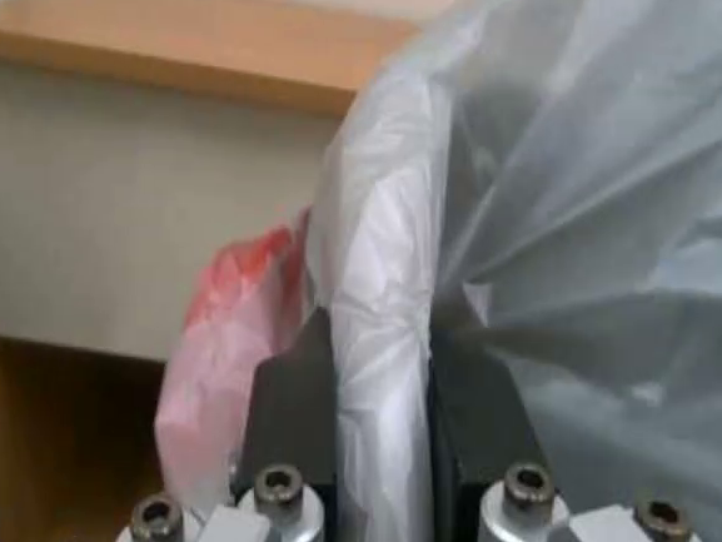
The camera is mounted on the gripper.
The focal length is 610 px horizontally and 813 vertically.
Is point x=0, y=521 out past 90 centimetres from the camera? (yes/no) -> no
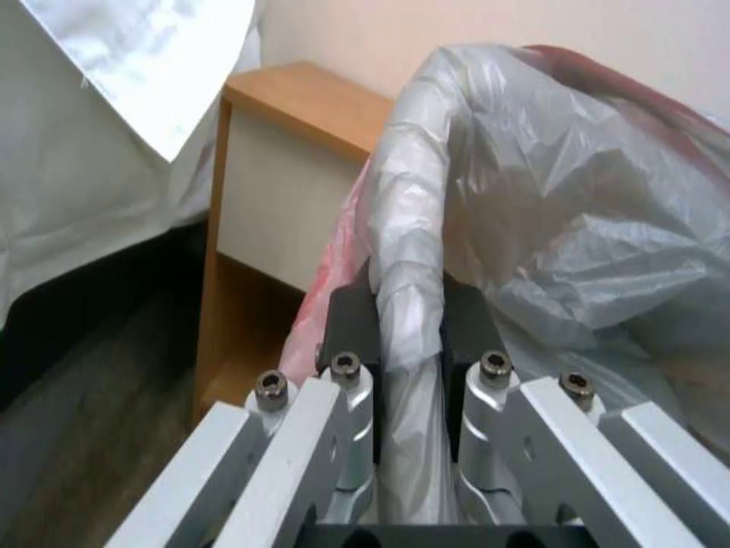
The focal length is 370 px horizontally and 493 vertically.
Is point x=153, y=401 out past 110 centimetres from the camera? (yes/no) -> no
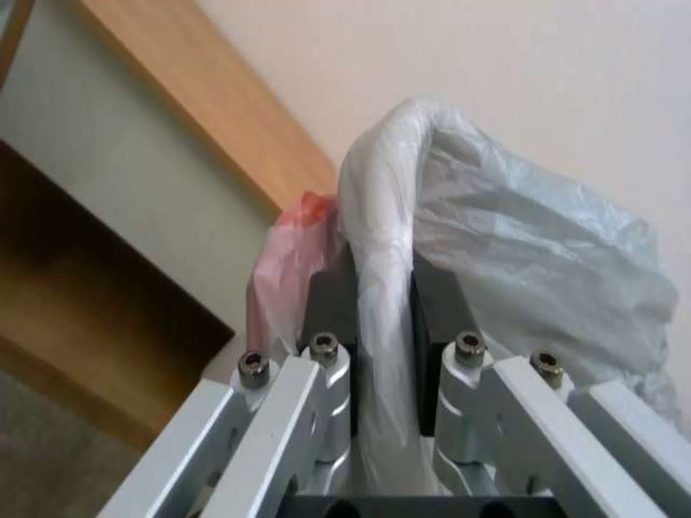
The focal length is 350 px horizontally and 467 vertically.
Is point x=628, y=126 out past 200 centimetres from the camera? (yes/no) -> no
